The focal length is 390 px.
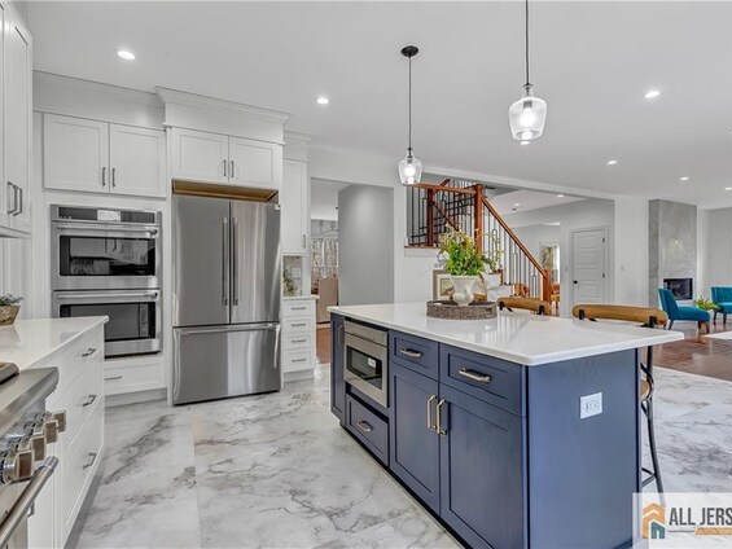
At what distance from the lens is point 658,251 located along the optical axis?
8.24 meters

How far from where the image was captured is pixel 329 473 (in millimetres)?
2298

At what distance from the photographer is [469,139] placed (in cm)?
459

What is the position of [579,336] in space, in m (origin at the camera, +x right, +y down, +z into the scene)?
(0.91, 0.26, 1.61)

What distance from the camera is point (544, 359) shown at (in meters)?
1.25

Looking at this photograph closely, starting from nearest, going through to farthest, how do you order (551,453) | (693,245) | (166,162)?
1. (551,453)
2. (166,162)
3. (693,245)

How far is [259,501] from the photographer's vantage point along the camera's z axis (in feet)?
6.69

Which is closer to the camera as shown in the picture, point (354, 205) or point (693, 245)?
point (354, 205)

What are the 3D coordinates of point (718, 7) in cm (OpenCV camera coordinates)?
(210, -159, 224)

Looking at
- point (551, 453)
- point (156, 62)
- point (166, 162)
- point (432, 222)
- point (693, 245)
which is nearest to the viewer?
point (551, 453)

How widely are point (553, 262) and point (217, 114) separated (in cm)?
1220

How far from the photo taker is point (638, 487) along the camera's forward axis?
5.20ft

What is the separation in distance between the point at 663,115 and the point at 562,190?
11.4ft

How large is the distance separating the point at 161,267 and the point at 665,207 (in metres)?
9.85

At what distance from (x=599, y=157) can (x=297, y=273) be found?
174 inches

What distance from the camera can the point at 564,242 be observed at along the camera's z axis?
923 cm

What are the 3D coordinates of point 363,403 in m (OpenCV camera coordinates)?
(-0.01, 0.82, 2.50)

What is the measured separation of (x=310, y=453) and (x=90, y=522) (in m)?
1.14

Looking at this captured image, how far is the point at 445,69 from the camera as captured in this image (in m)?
3.01

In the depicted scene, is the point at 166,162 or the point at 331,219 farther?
the point at 331,219

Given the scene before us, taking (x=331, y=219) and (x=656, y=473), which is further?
(x=331, y=219)

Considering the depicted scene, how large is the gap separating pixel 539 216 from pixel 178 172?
9.12 metres

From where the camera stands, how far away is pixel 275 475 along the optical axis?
2289mm
